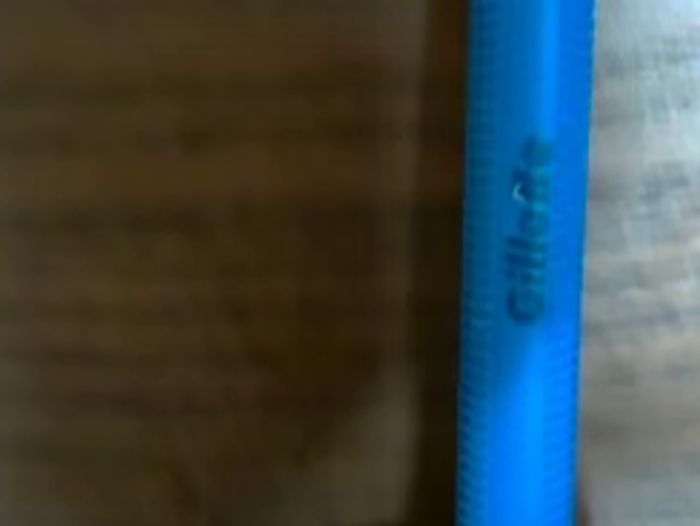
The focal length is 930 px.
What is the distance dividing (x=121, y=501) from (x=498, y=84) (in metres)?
0.061

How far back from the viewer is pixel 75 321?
98 millimetres

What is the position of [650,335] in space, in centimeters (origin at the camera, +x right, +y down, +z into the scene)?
(3.1, 0.8, 9.2)

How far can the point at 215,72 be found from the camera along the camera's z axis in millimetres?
91

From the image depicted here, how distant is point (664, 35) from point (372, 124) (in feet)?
0.096

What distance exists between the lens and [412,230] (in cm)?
9.2

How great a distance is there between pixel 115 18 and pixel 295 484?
1.95 inches

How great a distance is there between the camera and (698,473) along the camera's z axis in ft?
0.311

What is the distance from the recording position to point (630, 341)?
0.304 feet

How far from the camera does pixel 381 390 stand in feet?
0.315

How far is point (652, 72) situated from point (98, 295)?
5.9 cm

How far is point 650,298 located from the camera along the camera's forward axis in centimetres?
9.1

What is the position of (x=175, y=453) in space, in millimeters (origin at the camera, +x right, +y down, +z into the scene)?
(-17, 20, 100)

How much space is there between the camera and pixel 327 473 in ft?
0.323
